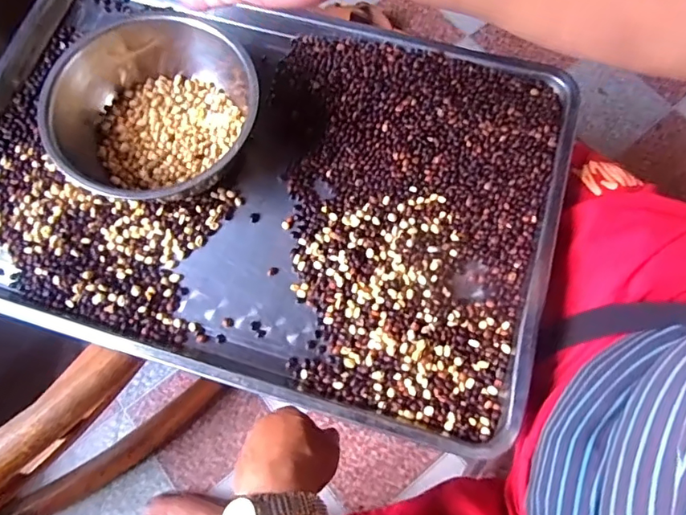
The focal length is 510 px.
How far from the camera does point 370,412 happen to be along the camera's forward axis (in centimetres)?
43.0

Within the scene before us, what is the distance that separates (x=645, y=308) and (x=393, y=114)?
29.1 centimetres

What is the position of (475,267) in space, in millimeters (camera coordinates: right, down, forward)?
(126, 10, 484)

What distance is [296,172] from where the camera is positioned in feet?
1.685

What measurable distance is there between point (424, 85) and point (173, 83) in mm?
260

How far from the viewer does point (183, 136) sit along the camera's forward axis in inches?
19.79

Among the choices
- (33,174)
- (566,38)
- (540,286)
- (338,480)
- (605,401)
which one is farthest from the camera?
(338,480)

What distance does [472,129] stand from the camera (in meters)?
0.505

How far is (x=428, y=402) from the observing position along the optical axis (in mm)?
439

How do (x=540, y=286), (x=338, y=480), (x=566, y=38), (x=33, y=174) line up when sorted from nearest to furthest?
(x=566, y=38), (x=540, y=286), (x=33, y=174), (x=338, y=480)

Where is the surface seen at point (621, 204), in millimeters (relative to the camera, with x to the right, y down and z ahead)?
(260, -49, 475)

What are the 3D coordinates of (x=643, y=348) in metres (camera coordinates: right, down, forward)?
(0.228, 0.069, 0.386)

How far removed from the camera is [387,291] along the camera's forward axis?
460 millimetres

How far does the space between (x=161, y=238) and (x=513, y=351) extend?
0.343 m

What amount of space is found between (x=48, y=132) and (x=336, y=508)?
2.167 ft

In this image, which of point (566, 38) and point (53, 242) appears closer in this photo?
point (566, 38)

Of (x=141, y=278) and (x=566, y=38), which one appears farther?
(x=141, y=278)

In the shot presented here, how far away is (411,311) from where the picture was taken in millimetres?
459

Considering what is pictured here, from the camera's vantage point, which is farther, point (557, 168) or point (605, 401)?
point (557, 168)

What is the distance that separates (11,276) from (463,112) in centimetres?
46.5

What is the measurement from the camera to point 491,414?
0.436 metres

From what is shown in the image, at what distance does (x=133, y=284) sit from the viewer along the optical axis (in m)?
0.472

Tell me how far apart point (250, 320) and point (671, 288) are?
1.228 ft
